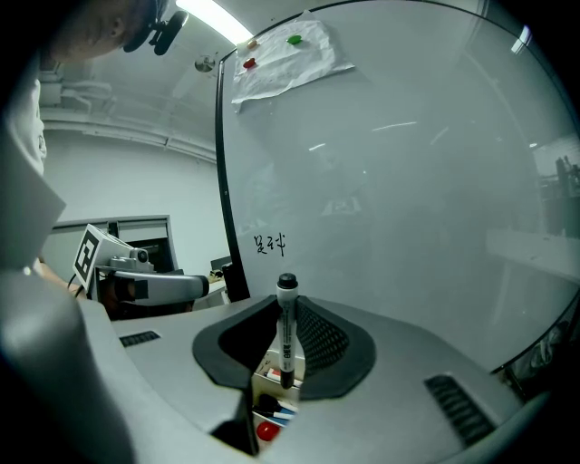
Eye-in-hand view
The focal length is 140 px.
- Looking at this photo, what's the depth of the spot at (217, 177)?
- approx. 237.0 cm
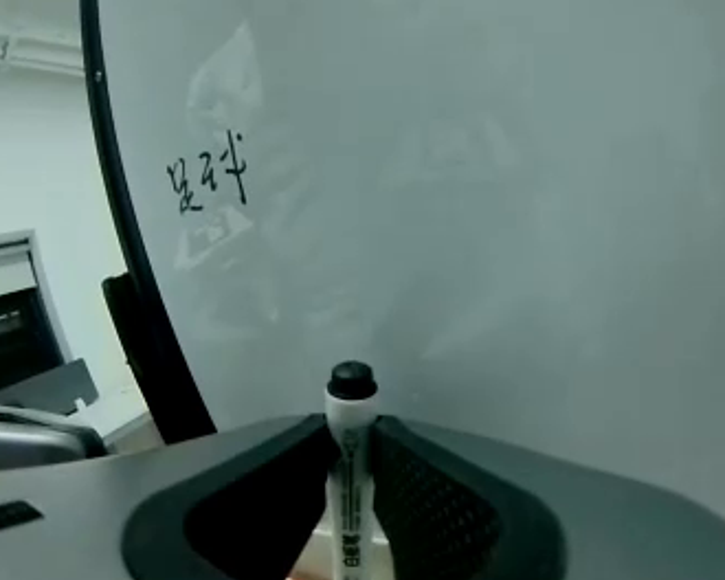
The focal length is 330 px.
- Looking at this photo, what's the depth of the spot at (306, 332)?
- approx. 13.1 cm
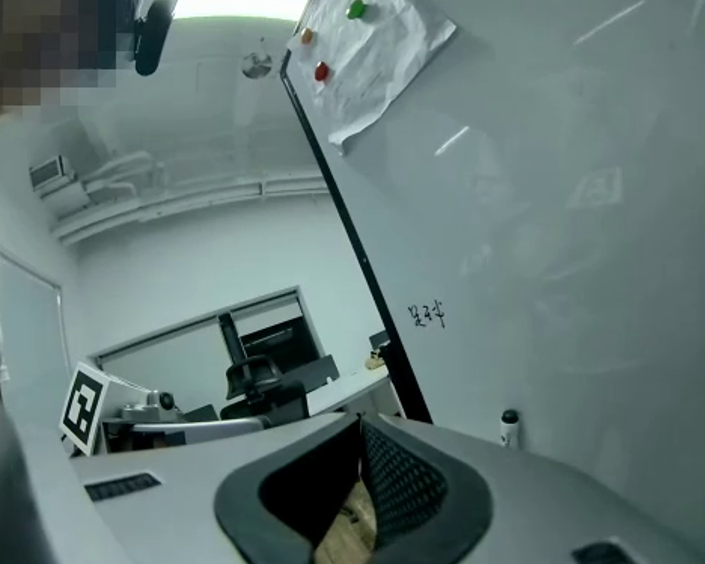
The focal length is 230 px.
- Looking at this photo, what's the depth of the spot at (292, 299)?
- approx. 239.8 cm
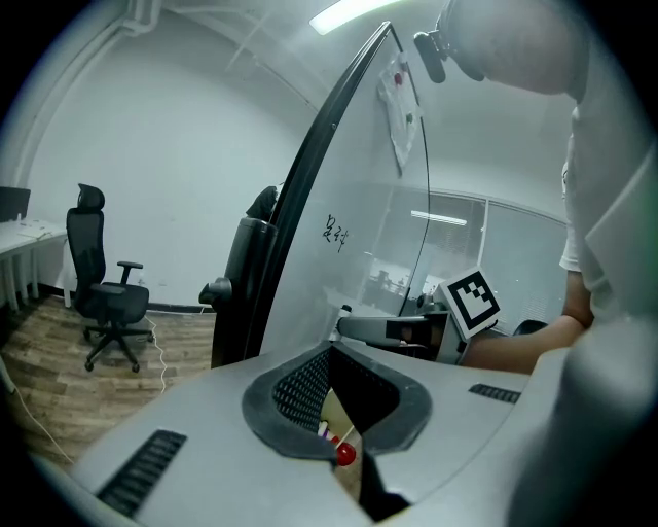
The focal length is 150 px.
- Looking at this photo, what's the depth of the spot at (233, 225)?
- approx. 168.2 cm
